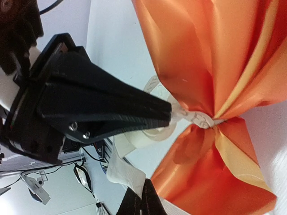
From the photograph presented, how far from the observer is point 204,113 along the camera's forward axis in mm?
117

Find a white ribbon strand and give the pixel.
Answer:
[127, 173]

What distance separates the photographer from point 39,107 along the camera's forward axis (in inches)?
2.95

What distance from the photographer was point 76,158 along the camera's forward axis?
75.2 centimetres

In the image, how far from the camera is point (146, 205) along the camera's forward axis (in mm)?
64

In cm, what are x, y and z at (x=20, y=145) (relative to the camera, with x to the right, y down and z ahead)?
(-6.6, 2.1, 6.6)

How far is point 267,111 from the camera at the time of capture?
0.409 ft

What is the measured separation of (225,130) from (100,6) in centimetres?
50.9

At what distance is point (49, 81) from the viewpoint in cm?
8.3

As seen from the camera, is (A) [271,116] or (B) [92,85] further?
(A) [271,116]

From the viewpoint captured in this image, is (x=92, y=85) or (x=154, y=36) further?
(x=154, y=36)

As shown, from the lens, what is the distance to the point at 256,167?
10.0cm

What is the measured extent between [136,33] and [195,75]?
0.720ft

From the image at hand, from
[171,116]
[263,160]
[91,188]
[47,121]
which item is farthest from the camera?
[91,188]

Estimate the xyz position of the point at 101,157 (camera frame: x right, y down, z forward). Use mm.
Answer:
(-133, 171, 503)

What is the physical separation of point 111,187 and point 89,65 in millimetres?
529

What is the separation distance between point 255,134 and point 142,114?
140mm

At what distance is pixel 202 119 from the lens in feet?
0.385
